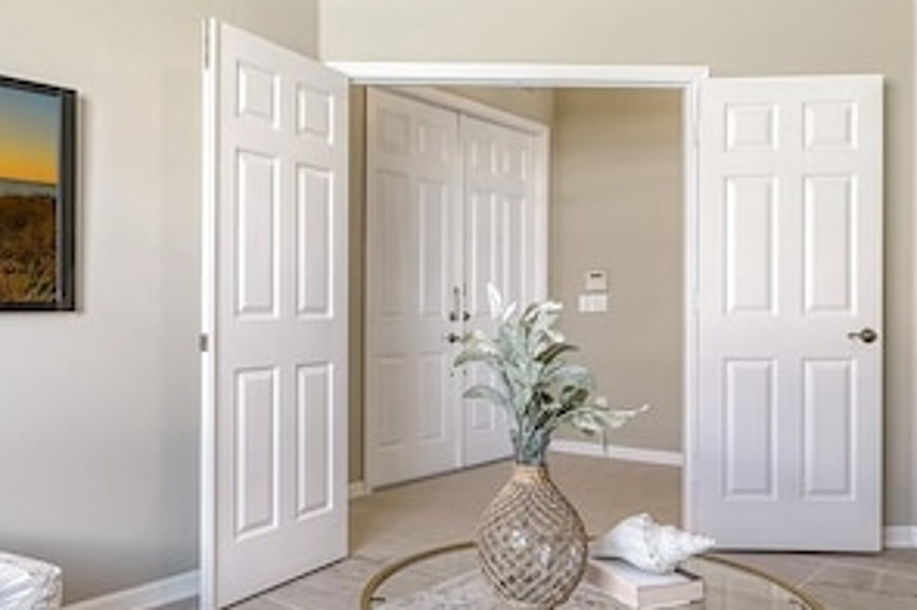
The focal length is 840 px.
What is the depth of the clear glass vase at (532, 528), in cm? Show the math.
Edge pixels: (531, 464), (532, 607)
Actual size ≈ 27.5 cm
Size in the image = √((532 − 531)² + (607 − 464)²) = 143 px
Distance = focal length × actual size / size in the image = 840 × 27.5 / 143 = 161.5 cm
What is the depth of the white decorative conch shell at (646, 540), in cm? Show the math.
Edge pixels: (592, 553), (714, 544)
Actual size ≈ 24.8 cm
Size in the image = √((714 − 592)² + (553 − 544)²) = 122 px
Distance = focal length × actual size / size in the image = 840 × 24.8 / 122 = 170.8 cm
